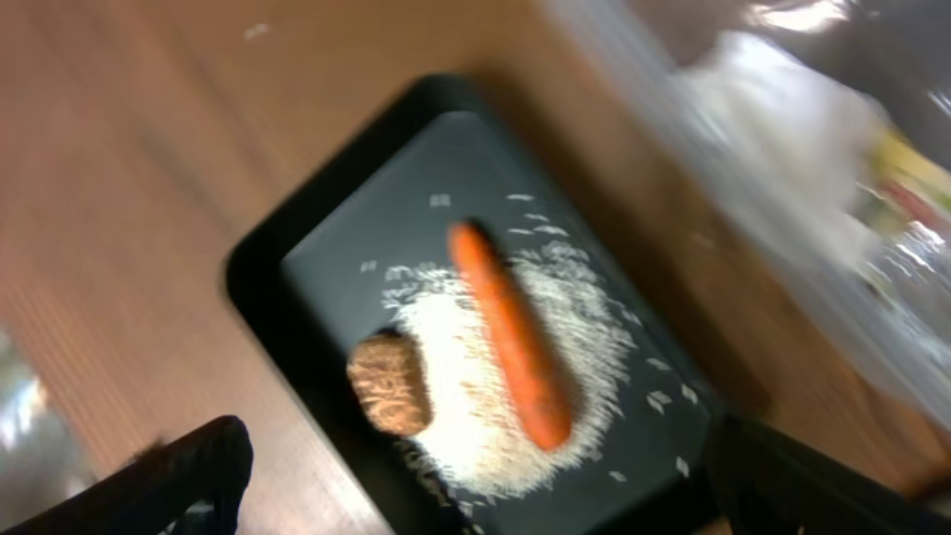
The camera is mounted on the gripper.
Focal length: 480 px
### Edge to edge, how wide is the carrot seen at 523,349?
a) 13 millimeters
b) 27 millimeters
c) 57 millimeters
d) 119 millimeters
b) 27 millimeters

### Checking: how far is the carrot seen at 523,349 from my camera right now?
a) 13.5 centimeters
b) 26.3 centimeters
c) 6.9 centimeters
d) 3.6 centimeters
b) 26.3 centimeters

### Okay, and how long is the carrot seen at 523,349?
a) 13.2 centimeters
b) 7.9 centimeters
a) 13.2 centimeters

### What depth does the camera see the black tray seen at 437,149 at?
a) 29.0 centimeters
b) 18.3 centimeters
a) 29.0 centimeters

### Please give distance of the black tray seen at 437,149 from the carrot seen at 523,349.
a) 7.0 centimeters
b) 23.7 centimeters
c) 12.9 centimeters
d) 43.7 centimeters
c) 12.9 centimeters

